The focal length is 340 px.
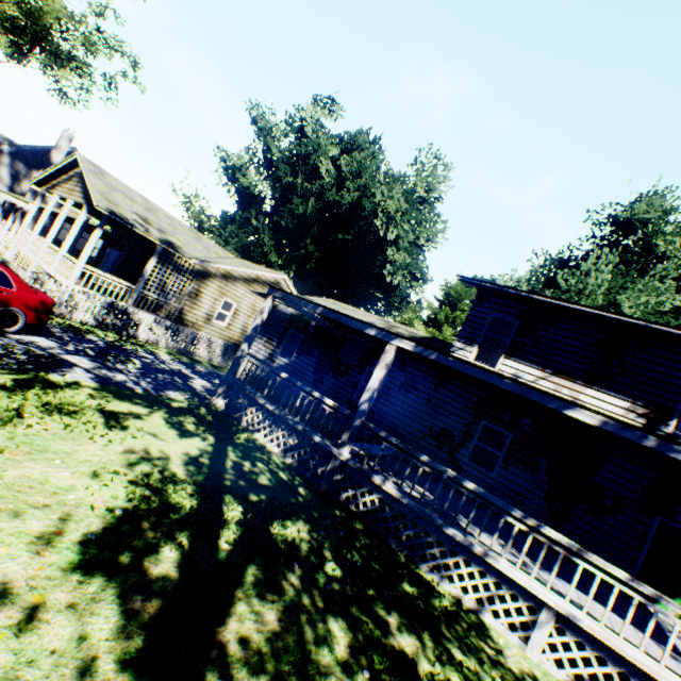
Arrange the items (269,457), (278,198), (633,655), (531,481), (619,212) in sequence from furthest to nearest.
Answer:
1. (278,198)
2. (619,212)
3. (531,481)
4. (269,457)
5. (633,655)

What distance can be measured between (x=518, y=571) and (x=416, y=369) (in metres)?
7.94

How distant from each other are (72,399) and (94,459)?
2.36m

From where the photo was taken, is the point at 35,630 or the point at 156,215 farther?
the point at 156,215

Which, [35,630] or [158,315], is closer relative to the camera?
[35,630]

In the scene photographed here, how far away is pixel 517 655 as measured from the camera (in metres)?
5.82

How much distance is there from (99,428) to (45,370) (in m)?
2.62

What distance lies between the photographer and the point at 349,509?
831 centimetres

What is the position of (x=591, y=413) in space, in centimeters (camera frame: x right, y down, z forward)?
(478, 139, 649)

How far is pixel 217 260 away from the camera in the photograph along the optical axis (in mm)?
20094

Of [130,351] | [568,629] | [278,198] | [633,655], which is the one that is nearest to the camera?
[633,655]

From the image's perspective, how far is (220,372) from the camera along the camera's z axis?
56.7ft

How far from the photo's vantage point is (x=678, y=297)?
69.3 feet

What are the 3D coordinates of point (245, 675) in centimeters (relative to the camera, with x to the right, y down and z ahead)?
(-93, 327, 333)

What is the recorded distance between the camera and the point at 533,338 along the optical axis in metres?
12.0

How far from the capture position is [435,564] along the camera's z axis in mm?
7742

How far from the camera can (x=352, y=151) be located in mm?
46406

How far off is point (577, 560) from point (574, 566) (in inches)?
172

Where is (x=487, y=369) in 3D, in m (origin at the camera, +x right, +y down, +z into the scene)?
(3.27, 0.65, 7.55)

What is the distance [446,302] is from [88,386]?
27821 mm

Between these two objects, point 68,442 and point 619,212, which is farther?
point 619,212

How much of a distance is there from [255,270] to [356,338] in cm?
878

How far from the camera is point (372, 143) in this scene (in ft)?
154
